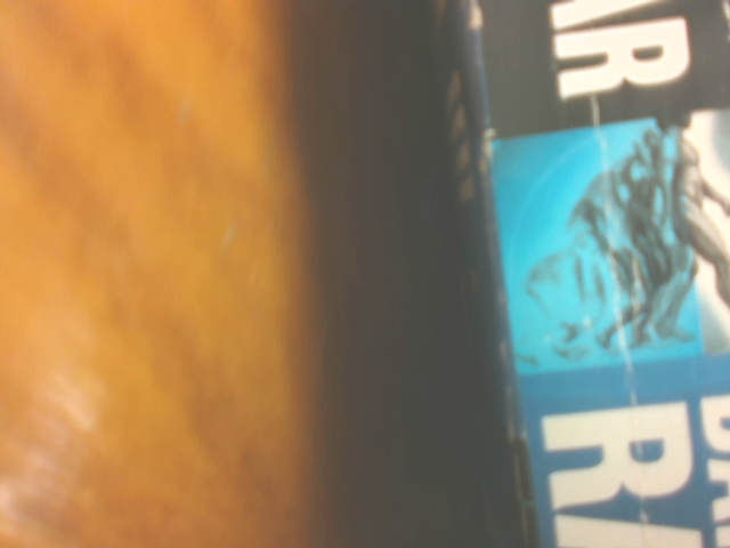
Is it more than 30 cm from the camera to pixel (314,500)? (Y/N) N
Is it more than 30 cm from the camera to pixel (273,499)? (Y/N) N
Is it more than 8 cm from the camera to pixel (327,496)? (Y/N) Y
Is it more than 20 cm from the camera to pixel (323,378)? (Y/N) N
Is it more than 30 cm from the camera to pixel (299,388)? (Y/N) N
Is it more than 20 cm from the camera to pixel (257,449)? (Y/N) N
